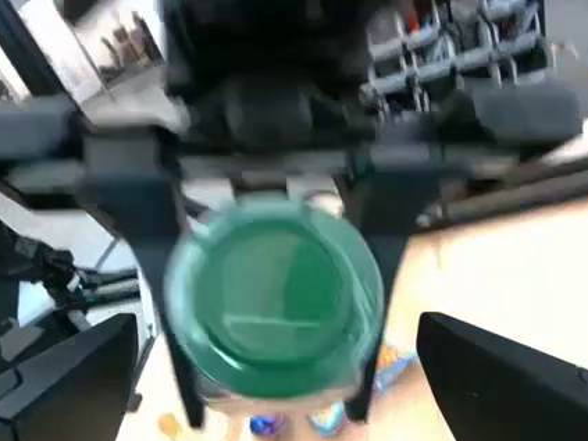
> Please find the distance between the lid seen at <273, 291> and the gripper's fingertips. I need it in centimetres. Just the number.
1.8
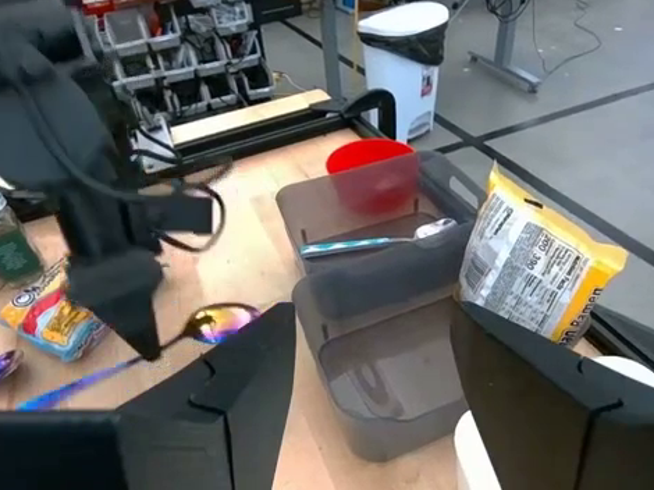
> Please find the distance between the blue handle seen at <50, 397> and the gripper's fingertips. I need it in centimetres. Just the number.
41.3
